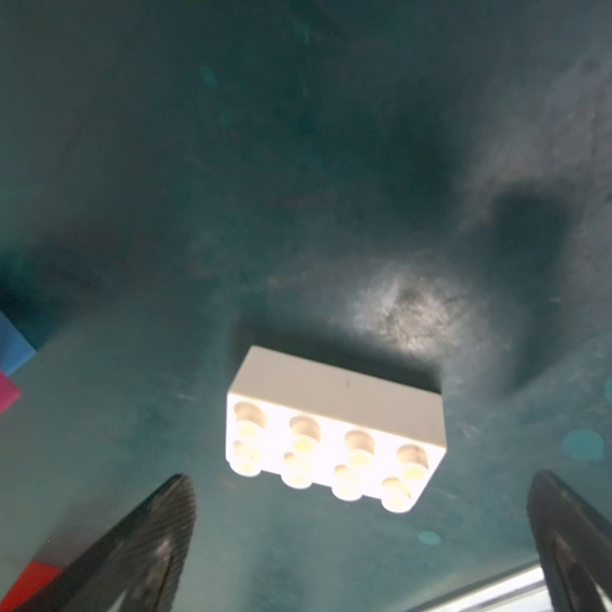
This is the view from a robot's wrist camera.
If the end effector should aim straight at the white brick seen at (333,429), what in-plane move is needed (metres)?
0.006 metres left, 0.012 metres up
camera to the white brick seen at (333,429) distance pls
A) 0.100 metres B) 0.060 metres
A)
